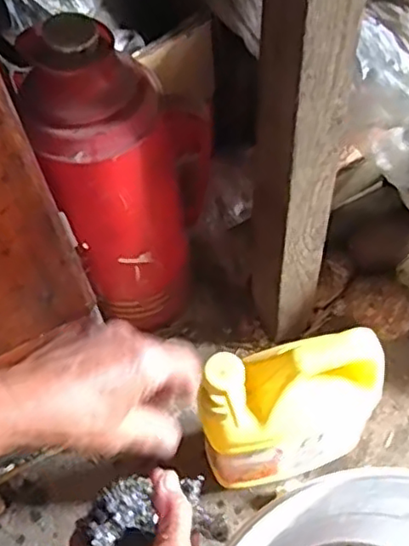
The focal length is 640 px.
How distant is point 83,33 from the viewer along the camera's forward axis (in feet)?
1.571

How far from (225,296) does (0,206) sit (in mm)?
398

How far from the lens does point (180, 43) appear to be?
628 millimetres

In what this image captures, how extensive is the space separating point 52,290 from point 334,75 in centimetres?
26.5

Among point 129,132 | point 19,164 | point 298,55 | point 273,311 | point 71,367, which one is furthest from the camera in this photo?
point 273,311

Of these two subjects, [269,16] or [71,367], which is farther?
[269,16]

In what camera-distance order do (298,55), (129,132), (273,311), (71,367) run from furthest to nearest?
(273,311) > (129,132) > (298,55) > (71,367)

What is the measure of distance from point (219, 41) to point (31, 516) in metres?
0.542

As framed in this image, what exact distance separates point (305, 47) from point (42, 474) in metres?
0.485

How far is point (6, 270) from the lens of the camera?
1.512 feet

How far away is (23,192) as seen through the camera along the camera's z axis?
0.411 metres

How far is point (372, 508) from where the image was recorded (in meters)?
0.458

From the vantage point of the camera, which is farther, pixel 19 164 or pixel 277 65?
pixel 277 65

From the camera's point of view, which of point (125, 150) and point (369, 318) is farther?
point (369, 318)

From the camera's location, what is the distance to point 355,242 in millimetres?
759

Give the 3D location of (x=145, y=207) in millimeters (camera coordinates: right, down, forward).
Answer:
(-51, -57, 562)

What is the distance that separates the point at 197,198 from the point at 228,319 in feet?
0.616

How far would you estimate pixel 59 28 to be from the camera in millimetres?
476

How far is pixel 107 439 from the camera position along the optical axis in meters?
0.340

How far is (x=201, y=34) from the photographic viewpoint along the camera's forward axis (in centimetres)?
63.5

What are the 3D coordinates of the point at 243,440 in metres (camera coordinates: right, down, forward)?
(0.030, 0.130, 0.492)

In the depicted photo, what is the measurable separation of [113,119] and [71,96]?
0.034 meters

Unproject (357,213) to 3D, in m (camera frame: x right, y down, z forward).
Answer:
(0.189, -0.074, 0.788)
